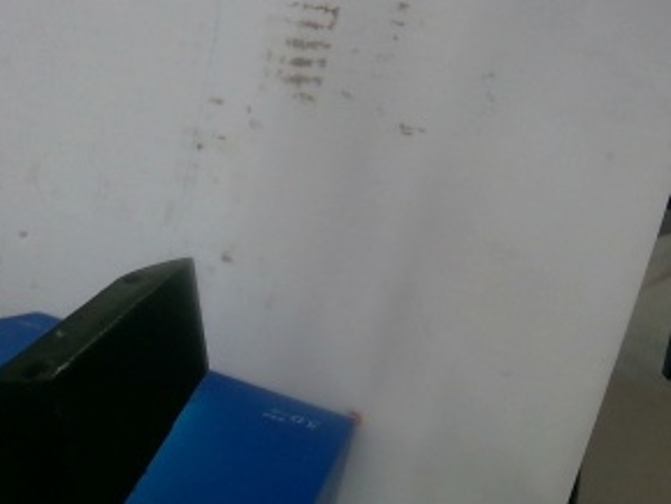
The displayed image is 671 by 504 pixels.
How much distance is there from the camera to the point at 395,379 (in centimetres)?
32.2

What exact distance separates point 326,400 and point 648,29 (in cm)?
30.0

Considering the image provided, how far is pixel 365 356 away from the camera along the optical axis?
1.070 feet

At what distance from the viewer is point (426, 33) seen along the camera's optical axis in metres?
0.306

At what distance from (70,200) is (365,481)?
0.280 m

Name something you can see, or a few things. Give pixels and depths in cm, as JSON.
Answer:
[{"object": "blue box", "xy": [240, 472], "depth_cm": 24.8}]

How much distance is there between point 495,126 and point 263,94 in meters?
0.149

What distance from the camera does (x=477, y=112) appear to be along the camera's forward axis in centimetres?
30.2

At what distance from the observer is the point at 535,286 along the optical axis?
299 mm

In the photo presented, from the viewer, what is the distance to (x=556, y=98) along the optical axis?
11.44 inches

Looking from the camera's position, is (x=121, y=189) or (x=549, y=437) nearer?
(x=549, y=437)

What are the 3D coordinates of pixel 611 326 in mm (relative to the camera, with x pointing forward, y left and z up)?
(290, -168, -45)

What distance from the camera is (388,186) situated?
317 mm

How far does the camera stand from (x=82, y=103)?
0.364 m

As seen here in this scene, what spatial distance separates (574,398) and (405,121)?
0.201 m

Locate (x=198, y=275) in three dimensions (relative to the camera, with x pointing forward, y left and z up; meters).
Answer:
(0.350, 0.091, -0.016)

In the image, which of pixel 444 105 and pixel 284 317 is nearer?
pixel 444 105

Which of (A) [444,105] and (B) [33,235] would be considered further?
(B) [33,235]
